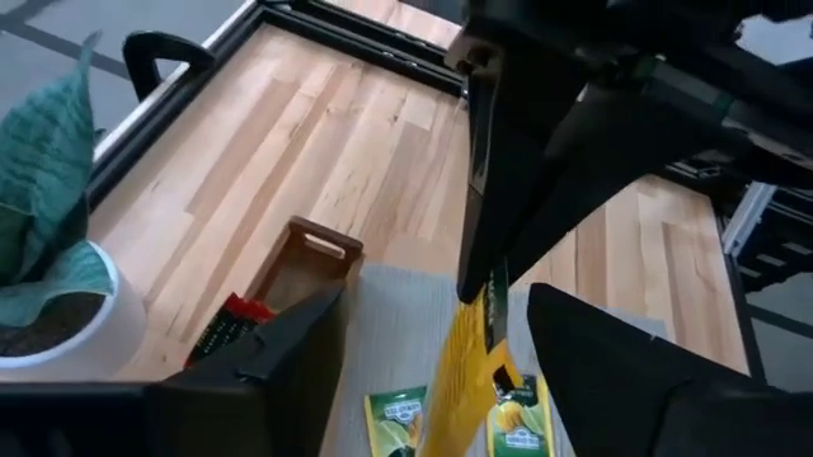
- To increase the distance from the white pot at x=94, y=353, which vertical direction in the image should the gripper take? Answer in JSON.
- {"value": "up"}
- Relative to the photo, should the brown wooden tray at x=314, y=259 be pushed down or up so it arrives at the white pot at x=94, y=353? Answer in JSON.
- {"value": "down"}
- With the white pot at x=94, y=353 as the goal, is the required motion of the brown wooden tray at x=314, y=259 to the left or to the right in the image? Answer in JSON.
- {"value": "left"}
